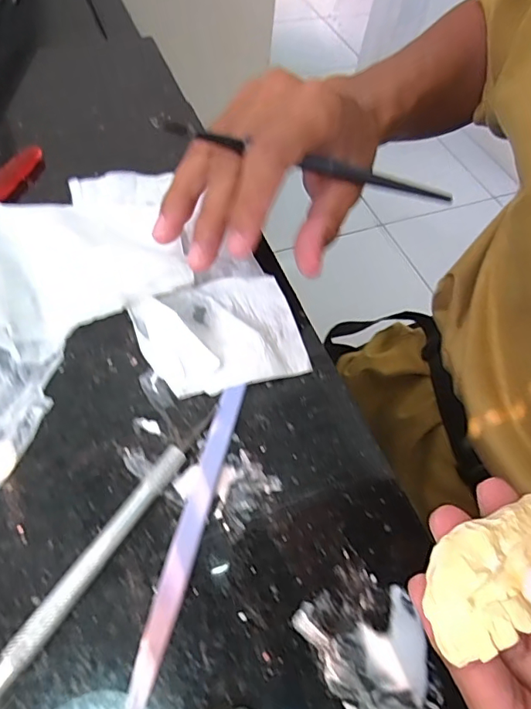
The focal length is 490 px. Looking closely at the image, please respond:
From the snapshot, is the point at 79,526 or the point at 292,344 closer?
the point at 79,526

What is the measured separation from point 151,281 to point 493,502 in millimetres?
173

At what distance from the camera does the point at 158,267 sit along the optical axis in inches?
9.89

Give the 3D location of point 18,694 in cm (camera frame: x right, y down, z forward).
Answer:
(-8.2, 11.1, 17.4)

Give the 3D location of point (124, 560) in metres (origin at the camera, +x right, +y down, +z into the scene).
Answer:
(-0.055, 0.078, 0.197)

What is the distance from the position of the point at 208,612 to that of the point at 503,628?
103 millimetres

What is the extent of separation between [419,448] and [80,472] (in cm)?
26.2

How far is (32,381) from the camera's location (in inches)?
9.01

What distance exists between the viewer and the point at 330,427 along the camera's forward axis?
23.3 centimetres

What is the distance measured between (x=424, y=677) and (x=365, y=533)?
0.049 m

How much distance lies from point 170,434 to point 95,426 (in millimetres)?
33

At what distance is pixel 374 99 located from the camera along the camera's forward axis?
293 mm

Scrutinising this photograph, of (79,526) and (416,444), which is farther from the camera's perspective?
(416,444)

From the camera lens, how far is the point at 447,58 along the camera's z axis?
34.2 cm

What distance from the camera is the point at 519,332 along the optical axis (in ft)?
0.980

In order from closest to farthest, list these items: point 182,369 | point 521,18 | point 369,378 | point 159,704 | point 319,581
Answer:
point 159,704 < point 319,581 < point 182,369 < point 521,18 < point 369,378

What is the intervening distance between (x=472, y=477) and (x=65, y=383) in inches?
10.94

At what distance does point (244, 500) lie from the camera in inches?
8.37

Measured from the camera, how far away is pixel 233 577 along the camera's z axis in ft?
0.650

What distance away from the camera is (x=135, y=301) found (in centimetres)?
24.0

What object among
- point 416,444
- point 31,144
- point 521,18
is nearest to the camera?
point 521,18

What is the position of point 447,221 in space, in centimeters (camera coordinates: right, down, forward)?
(55.6, -41.0, 149.1)
